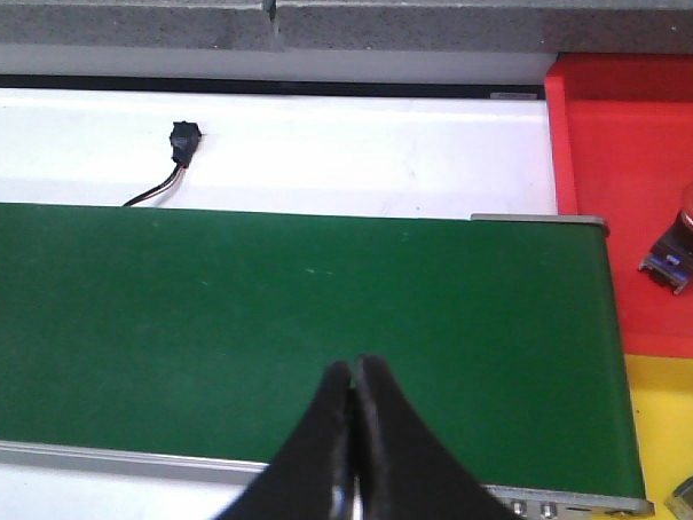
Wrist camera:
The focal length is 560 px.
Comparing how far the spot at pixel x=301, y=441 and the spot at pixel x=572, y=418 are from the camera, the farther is the spot at pixel x=572, y=418.
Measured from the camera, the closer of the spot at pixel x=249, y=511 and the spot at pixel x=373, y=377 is the spot at pixel x=249, y=511.
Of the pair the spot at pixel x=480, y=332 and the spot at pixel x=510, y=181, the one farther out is the spot at pixel x=510, y=181.
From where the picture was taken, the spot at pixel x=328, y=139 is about 47.0 cm away.
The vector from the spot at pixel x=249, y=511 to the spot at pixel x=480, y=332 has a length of 24.6 cm.
